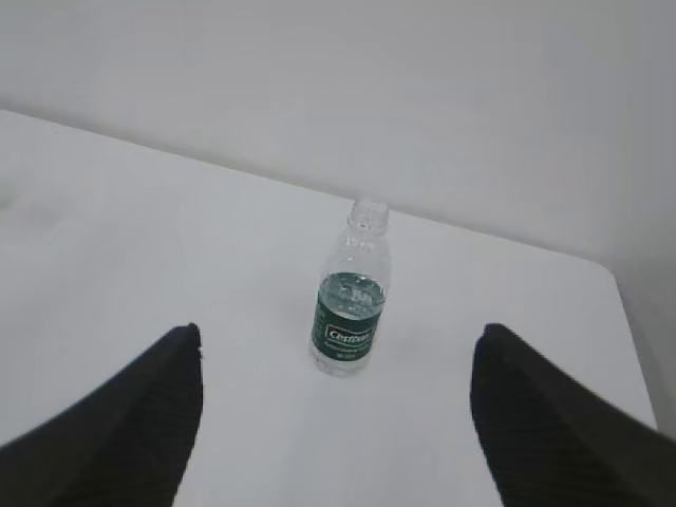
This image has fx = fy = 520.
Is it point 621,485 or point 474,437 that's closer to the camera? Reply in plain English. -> Between point 621,485 and point 474,437, the one more in the foreground is point 621,485.
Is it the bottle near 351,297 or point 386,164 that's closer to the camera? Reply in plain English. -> Between the bottle near 351,297 and point 386,164, the one more in the foreground is the bottle near 351,297.
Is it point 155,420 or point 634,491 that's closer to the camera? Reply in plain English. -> Between point 155,420 and point 634,491, the one more in the foreground is point 634,491.
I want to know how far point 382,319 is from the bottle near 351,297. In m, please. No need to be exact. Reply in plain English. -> The actual distance between point 382,319 and the bottle near 351,297 is close to 0.13 m.
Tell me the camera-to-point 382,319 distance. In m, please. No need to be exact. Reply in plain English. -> Point 382,319 has a depth from the camera of 0.54 m.
